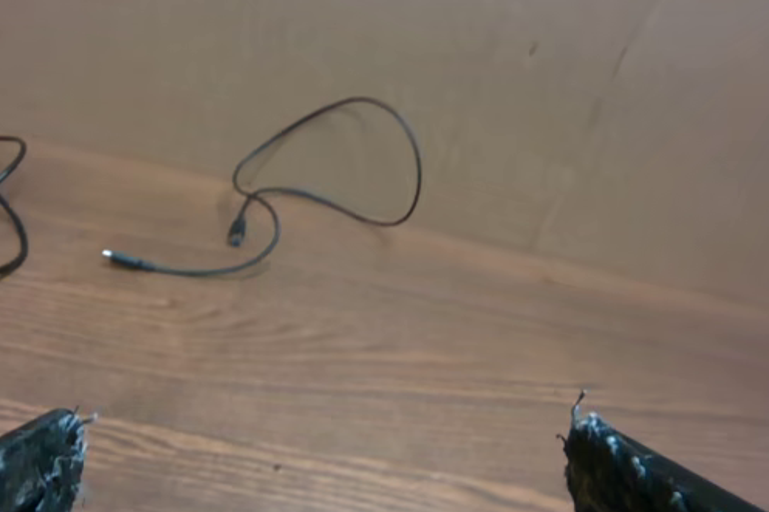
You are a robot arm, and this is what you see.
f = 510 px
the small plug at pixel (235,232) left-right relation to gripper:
left
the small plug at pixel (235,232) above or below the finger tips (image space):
above
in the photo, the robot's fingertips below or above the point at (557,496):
above
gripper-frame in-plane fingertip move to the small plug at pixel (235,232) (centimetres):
9.7 to the left and 12.2 down
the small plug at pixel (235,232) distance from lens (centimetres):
50.5
